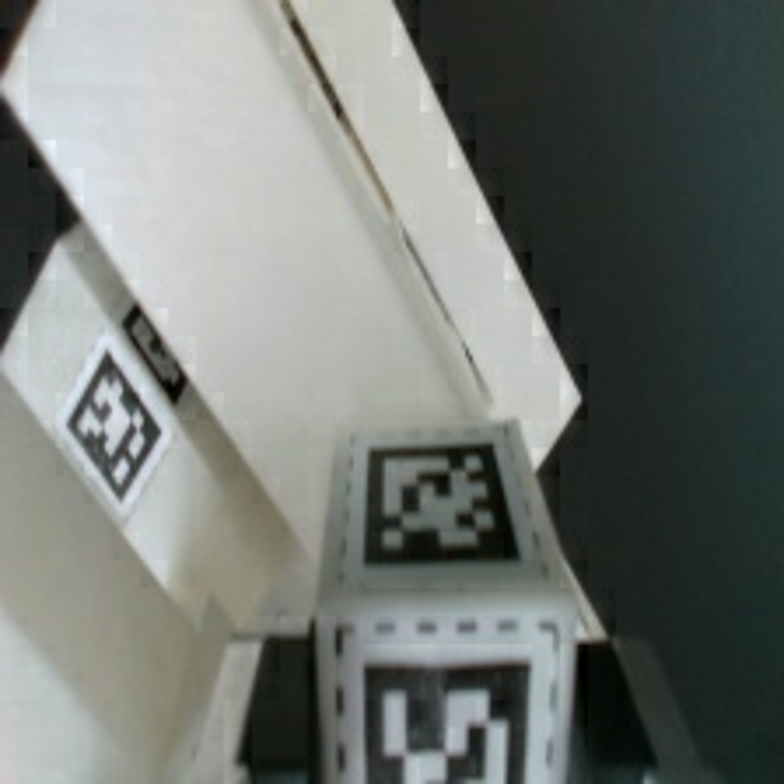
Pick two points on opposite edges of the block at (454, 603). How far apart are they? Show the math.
Physical span ≈ 3.0 cm
Edges: (320, 603), (572, 603)
Span in the image = 572 - 320 = 252 px
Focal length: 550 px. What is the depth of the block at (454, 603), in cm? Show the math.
Distance = focal length * physical span / span in the image = 550 * 3.0 / 252 = 6.5 cm
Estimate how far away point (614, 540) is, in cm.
22.1
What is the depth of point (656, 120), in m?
0.193
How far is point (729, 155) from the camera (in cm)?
19.7
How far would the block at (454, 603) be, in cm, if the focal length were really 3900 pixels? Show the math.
Distance = focal length * physical span / span in the image = 3900 * 3.0 / 252 = 46.4 cm
